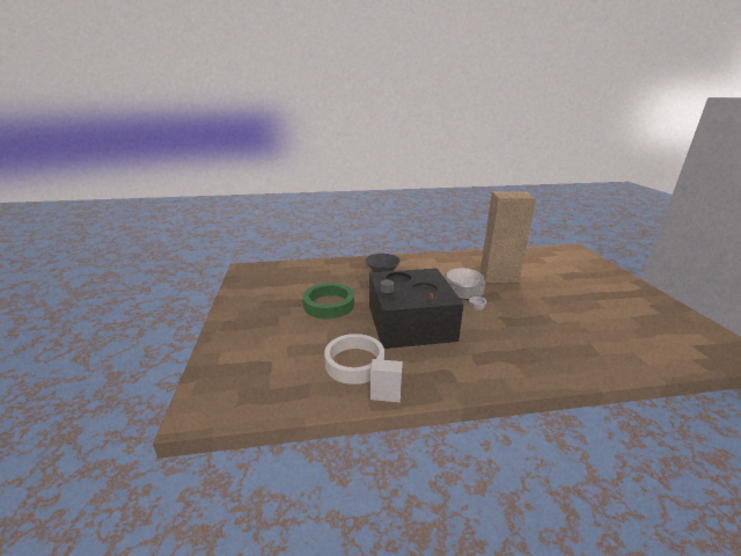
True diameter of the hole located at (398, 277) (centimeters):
4.6cm
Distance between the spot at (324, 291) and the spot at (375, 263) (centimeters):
16.8cm
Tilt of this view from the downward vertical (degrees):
63°
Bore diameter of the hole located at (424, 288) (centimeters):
4.4cm
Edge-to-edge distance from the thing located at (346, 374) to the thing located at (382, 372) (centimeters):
1.6cm
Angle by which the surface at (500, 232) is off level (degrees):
90°
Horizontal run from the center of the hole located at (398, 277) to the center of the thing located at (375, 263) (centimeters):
17.2cm
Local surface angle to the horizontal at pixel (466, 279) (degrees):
2°
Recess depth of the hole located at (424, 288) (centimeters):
0.3cm
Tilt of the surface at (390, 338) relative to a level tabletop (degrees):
90°
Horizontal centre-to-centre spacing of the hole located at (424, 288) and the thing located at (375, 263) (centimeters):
22.4cm
